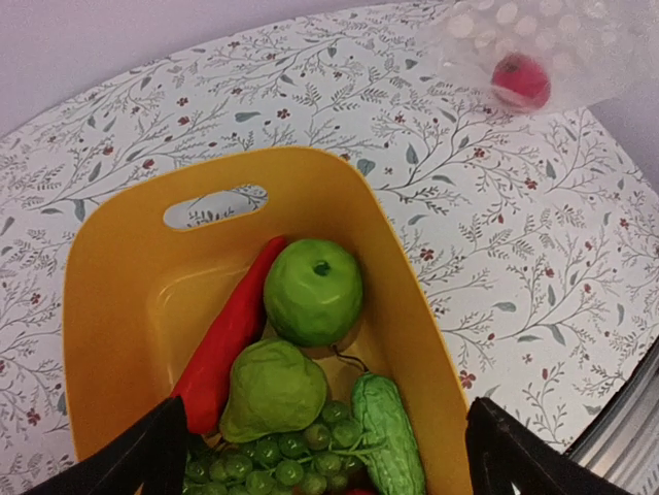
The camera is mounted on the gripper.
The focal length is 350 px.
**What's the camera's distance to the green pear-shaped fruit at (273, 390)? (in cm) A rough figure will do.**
20cm.

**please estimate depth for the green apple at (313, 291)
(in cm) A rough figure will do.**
23cm.

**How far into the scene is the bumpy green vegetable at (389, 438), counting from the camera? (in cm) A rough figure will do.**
21cm.

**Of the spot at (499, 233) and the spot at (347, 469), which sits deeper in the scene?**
The spot at (499, 233).

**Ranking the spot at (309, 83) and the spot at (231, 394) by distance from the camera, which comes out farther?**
The spot at (309, 83).

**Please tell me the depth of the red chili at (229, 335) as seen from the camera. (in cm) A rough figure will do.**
25cm.

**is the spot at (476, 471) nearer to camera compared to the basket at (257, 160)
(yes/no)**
Yes.

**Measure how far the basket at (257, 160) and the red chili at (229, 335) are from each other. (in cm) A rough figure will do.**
13cm.

